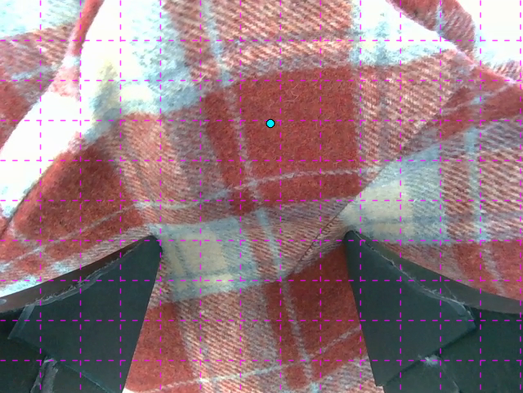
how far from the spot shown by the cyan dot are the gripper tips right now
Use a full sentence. Measured at the fingertips, my distance to the spot shown by the cyan dot is 0.054 metres.
